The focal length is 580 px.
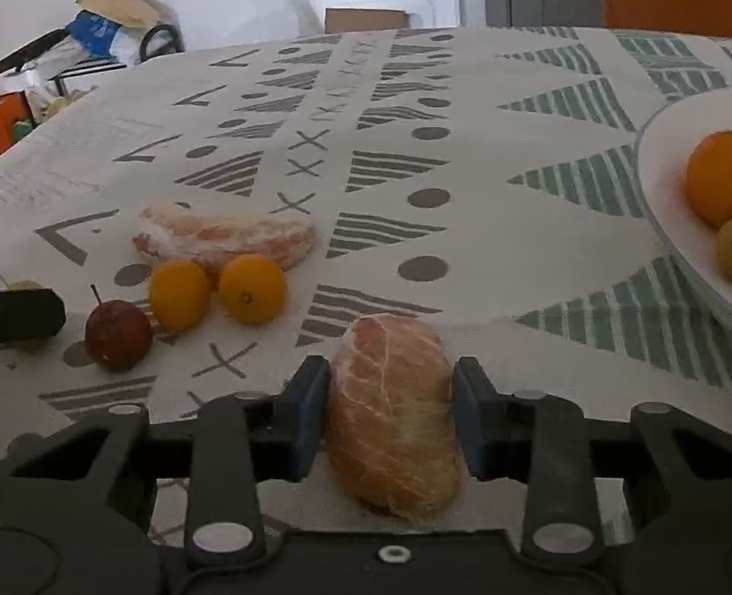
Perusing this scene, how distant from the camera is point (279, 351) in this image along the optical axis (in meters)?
0.197

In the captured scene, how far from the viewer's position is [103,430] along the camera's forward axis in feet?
0.273

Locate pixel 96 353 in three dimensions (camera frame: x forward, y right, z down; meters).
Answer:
(0.193, -0.097, 0.022)

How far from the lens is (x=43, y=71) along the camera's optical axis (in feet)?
5.508

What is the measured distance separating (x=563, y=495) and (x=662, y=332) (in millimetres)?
129

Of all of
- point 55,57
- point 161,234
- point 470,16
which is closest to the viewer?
point 161,234

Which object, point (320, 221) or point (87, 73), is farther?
point (87, 73)

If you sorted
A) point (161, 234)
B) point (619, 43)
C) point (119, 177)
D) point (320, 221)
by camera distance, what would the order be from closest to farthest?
point (161, 234), point (320, 221), point (119, 177), point (619, 43)

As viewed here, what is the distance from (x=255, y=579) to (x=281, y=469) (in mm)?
42

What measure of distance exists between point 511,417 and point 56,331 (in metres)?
0.175

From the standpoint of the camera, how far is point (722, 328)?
16.9cm

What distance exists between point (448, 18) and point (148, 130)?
1386mm

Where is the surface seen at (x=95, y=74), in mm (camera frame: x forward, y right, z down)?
(1688, -918, -717)

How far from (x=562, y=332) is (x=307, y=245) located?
0.105 meters

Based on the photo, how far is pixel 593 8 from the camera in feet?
4.552

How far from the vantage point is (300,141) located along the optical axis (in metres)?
0.294

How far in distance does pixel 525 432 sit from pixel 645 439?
0.022m

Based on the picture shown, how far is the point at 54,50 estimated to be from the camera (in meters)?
1.653

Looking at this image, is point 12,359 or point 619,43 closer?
point 12,359

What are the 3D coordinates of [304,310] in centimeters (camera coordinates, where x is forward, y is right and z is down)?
(21.0, -2.2, 0.5)

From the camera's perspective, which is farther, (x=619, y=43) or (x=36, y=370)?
(x=619, y=43)

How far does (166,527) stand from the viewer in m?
0.144

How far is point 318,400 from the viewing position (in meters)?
0.118
